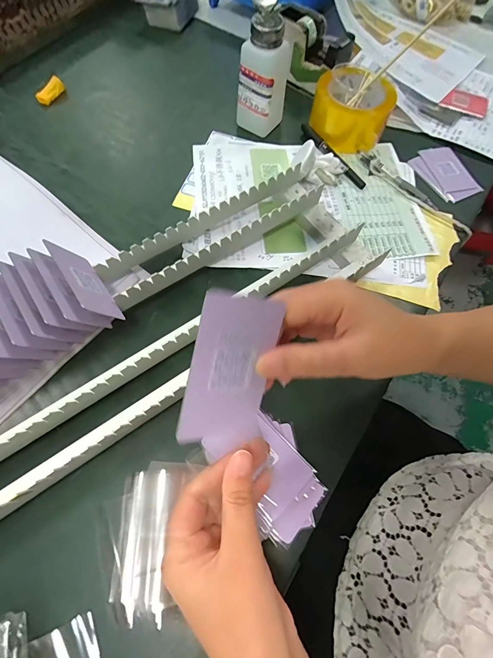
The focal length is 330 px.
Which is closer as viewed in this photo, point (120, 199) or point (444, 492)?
point (444, 492)

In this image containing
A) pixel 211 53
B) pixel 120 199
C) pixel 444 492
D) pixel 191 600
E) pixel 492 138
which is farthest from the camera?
pixel 211 53

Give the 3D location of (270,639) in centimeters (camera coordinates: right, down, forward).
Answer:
(1.3, 16.5, 17.5)

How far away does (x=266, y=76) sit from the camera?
0.408 metres

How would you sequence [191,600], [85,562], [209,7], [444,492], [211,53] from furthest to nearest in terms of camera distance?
1. [209,7]
2. [211,53]
3. [444,492]
4. [85,562]
5. [191,600]

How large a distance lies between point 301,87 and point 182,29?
25.9cm

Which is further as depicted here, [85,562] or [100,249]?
[100,249]

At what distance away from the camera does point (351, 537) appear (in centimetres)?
37.5

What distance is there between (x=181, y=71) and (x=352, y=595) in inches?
29.95

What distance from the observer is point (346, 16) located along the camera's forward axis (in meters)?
0.526

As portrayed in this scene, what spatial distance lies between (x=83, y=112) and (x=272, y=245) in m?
0.359

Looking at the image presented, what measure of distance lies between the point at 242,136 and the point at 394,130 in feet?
0.759

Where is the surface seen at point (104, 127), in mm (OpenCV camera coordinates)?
(-205, -291, 473)

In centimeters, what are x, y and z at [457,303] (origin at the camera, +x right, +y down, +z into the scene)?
(77.0, -9.2, 119.3)

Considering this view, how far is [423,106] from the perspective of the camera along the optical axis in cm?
50.7

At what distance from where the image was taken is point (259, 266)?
39.0cm

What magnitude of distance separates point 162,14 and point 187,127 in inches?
9.82

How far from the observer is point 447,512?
0.337 meters

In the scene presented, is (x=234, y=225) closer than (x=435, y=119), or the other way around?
(x=234, y=225)

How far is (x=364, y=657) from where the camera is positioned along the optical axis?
0.315 meters

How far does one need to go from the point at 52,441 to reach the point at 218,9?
2.523 feet

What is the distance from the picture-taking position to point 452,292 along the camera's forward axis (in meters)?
1.201

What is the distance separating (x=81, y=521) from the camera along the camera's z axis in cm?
27.4
